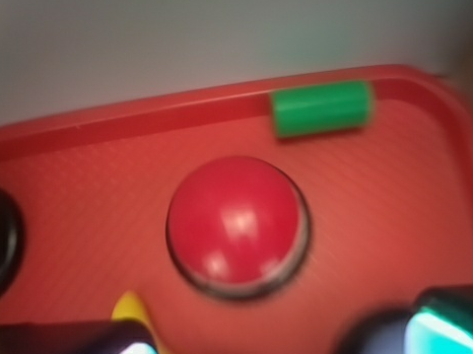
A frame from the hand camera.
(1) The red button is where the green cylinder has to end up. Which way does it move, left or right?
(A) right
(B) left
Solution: B
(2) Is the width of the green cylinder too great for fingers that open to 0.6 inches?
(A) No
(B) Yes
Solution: B
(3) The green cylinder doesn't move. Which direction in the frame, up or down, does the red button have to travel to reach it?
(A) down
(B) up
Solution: B
